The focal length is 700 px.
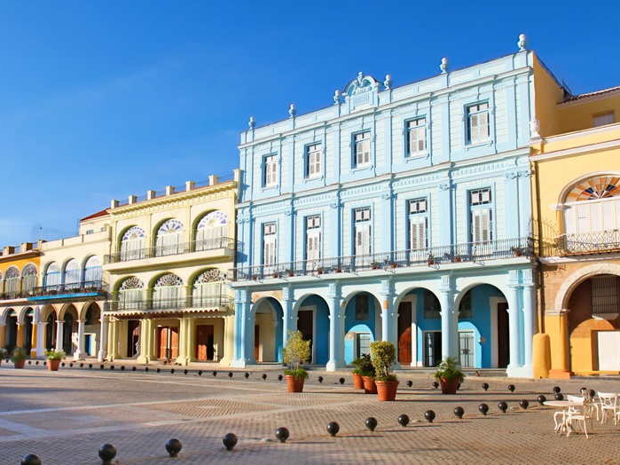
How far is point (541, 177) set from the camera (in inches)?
1073

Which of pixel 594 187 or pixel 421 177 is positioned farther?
pixel 421 177

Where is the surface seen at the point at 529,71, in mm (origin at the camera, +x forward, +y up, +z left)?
(27804, 6371, -8706)

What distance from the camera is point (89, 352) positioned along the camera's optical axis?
49.0 metres

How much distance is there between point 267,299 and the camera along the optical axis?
37.4 meters

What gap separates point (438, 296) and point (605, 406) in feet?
54.5

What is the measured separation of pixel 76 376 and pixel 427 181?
16.7m

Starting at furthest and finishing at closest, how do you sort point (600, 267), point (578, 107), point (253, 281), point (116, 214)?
1. point (116, 214)
2. point (253, 281)
3. point (578, 107)
4. point (600, 267)

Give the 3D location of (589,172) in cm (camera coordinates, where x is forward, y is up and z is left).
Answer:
(2604, 222, -1036)

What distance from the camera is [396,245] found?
3139cm

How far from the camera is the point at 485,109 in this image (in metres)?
29.4

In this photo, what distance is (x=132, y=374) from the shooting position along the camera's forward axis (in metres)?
30.0

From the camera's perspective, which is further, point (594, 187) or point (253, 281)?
point (253, 281)

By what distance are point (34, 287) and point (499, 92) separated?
3771cm

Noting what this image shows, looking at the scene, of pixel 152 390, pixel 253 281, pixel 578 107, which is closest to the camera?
pixel 152 390

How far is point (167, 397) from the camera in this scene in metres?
19.3

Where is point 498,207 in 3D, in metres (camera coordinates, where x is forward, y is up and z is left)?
(28.28, 1.02, -7.60)

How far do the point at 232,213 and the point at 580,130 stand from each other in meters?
18.7

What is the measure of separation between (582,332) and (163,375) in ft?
55.5

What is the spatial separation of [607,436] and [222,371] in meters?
23.0

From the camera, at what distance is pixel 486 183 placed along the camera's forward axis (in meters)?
28.8

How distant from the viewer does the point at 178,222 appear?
42.2 metres

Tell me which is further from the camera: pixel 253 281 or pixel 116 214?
pixel 116 214
